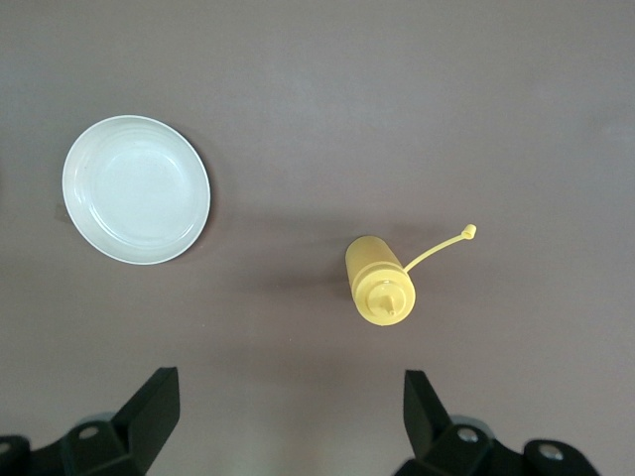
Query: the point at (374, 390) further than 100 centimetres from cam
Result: no
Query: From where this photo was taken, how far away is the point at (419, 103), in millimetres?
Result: 502 millimetres
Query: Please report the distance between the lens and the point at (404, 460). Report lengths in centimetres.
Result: 61.8 centimetres
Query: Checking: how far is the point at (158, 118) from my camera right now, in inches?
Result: 20.2 inches
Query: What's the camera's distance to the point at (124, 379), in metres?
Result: 0.593 metres
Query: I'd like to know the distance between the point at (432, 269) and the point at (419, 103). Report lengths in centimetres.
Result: 22.8 centimetres
